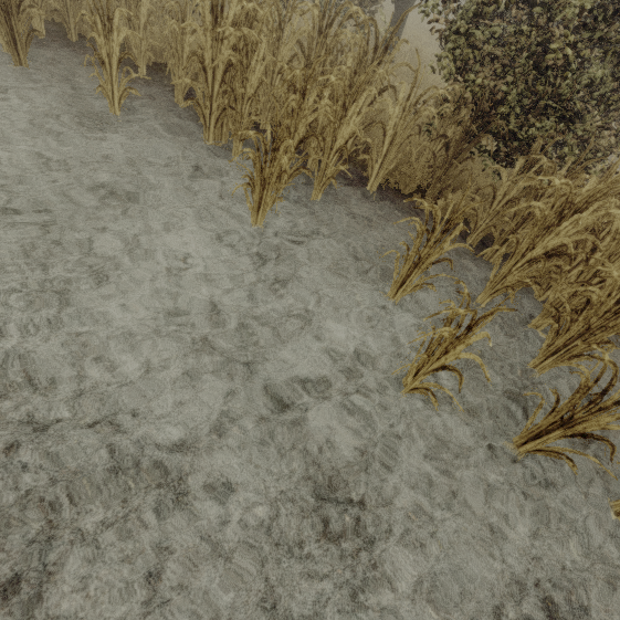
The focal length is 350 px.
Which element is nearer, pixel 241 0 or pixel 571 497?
pixel 571 497

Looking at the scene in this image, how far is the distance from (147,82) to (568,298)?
6.46 m

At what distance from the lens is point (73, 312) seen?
2.67m

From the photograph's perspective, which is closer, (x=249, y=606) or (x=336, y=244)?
(x=249, y=606)

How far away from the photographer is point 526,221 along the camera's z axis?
4.48 metres

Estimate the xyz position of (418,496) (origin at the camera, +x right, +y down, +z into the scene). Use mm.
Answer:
(772, 1331, 2538)

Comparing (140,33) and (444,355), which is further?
(140,33)

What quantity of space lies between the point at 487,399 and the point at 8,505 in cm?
357

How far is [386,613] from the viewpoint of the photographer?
2.05 m

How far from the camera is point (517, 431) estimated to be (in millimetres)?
3180

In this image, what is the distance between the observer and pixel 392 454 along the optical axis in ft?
8.84

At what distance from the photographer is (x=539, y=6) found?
444 centimetres

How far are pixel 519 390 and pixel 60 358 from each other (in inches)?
157

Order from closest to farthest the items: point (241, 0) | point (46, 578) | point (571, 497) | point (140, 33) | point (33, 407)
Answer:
point (46, 578) → point (33, 407) → point (571, 497) → point (241, 0) → point (140, 33)

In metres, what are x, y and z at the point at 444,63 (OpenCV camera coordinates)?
(1.78, -3.25, 4.66)

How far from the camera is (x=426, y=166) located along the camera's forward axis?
202 inches

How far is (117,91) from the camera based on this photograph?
4.42 meters

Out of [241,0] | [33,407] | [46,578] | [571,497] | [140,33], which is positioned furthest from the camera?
[140,33]

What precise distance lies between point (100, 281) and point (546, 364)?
14.1 feet

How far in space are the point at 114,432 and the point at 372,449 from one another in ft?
5.86

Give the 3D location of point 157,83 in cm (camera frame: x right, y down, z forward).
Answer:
(-241, -358, 554)

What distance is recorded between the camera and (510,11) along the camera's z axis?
15.2 feet

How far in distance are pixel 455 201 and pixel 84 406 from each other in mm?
5187
